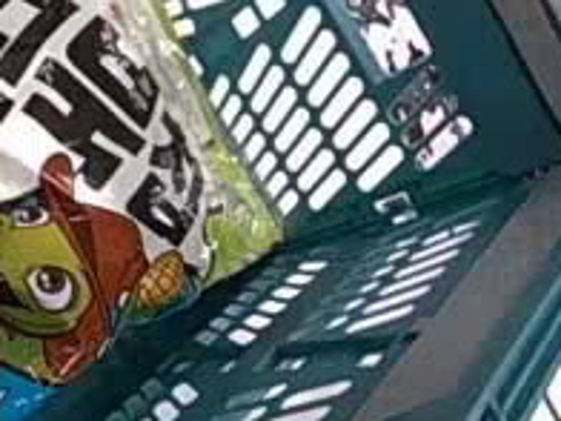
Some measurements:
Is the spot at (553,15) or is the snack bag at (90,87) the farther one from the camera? The spot at (553,15).
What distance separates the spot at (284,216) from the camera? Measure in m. 0.341 m.
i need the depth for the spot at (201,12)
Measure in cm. 30.0 cm.
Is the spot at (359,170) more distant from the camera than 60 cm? Nope.
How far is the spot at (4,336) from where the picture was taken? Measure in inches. 7.3 in.
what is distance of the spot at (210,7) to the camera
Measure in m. 0.298 m.
